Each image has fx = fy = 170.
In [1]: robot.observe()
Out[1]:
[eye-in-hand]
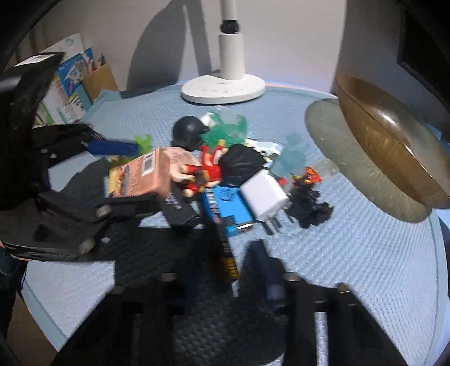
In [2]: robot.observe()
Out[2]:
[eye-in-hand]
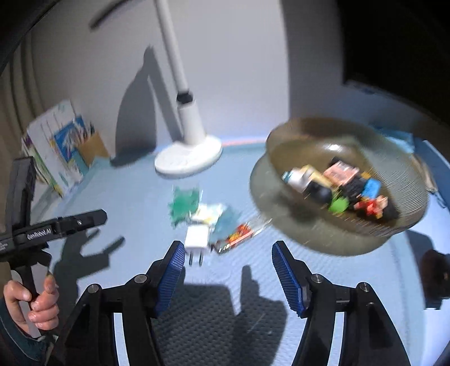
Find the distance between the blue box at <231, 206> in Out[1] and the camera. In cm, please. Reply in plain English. That's 13.3 cm.
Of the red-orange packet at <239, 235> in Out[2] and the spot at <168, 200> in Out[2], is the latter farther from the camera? yep
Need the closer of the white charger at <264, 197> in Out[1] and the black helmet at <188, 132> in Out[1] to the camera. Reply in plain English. The white charger, it seems.
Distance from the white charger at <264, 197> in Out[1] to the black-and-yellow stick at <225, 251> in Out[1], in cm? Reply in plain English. Close to 4.6 cm.
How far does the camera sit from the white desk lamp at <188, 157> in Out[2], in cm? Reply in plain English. 34.8 cm, roughly.
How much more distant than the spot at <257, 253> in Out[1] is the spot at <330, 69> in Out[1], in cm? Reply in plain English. Roughly 14.5 cm farther from the camera.
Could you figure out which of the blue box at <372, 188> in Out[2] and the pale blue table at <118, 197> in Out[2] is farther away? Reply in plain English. That would be the pale blue table.
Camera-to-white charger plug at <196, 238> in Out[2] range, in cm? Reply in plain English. It's 19.2 cm away.
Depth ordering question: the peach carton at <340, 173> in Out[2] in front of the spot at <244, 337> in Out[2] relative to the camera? nope
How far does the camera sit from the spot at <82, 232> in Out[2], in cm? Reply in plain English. I'd say 26.3 cm.
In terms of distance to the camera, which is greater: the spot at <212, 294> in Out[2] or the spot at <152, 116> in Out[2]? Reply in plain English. That's the spot at <152, 116> in Out[2].
